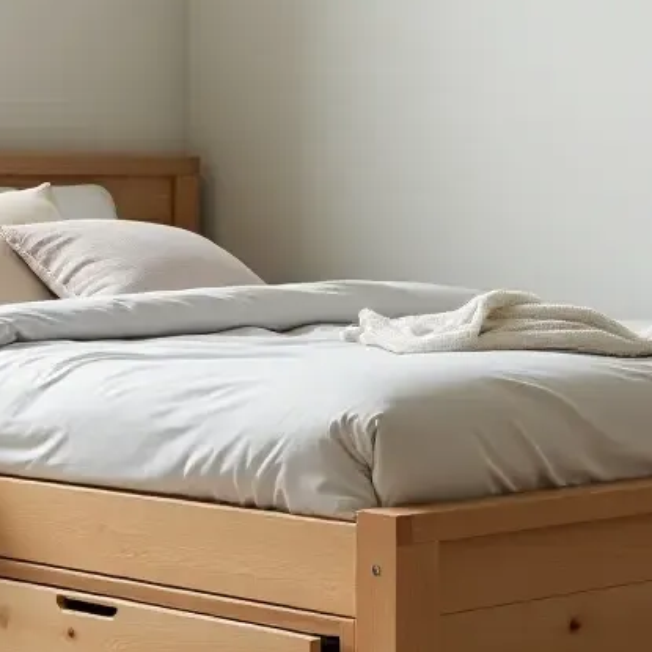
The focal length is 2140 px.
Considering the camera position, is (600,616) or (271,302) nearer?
(600,616)

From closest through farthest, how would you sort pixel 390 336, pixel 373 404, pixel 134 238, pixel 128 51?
pixel 373 404, pixel 390 336, pixel 134 238, pixel 128 51

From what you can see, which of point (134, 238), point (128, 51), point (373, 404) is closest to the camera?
point (373, 404)

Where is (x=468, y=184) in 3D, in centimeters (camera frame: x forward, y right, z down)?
(431, 29, -28)

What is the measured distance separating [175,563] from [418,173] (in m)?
1.80

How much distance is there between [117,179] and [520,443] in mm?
2106

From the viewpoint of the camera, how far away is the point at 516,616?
8.80ft

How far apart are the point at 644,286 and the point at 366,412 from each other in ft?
5.09

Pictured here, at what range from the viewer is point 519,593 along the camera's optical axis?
8.80 feet

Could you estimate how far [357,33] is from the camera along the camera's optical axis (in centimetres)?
452

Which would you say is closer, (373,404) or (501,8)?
(373,404)

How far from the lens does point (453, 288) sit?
3.70m

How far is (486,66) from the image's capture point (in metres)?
4.26

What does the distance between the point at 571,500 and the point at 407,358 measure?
29 centimetres

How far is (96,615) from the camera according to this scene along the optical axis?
290cm

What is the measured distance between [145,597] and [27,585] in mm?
248

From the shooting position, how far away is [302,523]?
103 inches

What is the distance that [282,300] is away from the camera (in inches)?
136

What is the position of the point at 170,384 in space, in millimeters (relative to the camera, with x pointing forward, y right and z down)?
(2820, -204, 76)

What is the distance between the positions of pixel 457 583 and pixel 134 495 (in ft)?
1.60

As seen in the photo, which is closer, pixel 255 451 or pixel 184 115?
pixel 255 451

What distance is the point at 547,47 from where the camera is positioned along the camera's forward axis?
163 inches

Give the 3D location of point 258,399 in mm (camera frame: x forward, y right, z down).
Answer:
(2692, -85, 92)
